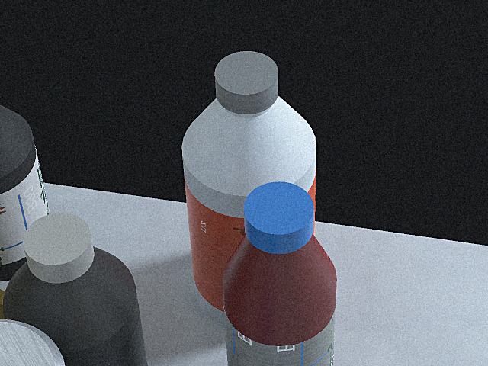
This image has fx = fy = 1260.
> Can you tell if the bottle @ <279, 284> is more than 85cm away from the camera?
Nope.
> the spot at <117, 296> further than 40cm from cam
Yep.
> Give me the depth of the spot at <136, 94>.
120.8cm.
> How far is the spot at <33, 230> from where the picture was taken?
56.0cm.
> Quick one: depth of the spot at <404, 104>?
114.5cm.
